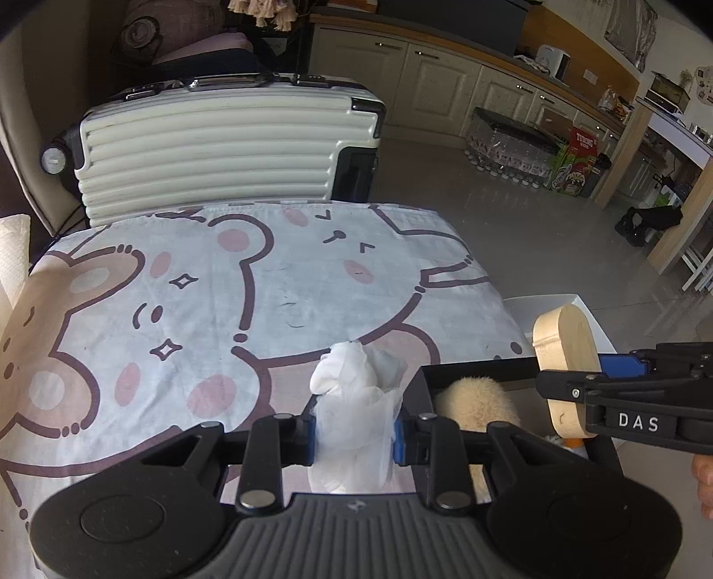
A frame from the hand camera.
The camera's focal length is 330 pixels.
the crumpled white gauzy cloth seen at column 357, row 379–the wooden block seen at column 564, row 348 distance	13.0 cm
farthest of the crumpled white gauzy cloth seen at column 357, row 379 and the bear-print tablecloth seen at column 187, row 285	the bear-print tablecloth
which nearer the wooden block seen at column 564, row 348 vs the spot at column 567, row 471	the spot at column 567, row 471
